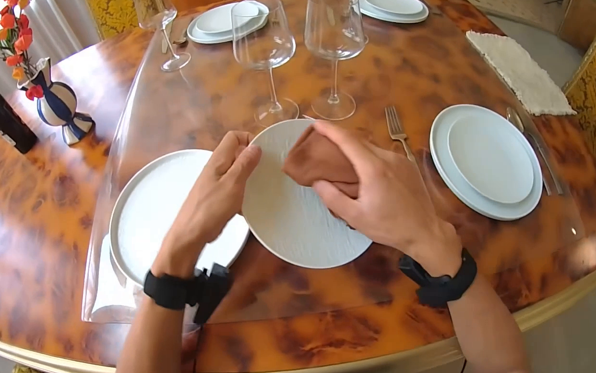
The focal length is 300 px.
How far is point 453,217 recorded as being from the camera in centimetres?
39.3

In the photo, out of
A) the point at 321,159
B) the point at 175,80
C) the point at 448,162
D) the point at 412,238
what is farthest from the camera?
the point at 175,80

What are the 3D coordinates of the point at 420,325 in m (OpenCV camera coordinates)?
(0.160, 0.173, 0.324)

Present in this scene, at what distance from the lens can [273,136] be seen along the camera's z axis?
1.127ft

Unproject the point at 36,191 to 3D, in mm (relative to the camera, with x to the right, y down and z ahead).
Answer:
(-595, 0, 478)

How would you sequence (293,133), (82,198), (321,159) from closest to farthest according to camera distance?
(321,159) < (293,133) < (82,198)

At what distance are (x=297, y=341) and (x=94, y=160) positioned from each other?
1.719ft

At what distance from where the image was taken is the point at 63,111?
1.558 ft

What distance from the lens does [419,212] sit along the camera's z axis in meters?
0.26

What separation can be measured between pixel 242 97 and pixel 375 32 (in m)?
0.38

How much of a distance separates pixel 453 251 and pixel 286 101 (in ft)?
1.28

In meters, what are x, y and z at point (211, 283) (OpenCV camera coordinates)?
(-0.091, 0.102, 0.290)

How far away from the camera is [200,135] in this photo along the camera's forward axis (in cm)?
49.9

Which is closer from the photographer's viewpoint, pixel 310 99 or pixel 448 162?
pixel 448 162

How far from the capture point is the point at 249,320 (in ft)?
1.11

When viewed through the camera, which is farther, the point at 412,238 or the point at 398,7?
the point at 398,7

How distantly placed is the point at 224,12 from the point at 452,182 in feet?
2.13

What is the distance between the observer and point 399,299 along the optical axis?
34.4cm

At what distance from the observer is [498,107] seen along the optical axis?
1.688 ft

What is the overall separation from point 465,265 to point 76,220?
0.60m

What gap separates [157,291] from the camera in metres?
0.25

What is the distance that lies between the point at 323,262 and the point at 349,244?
1.55 inches
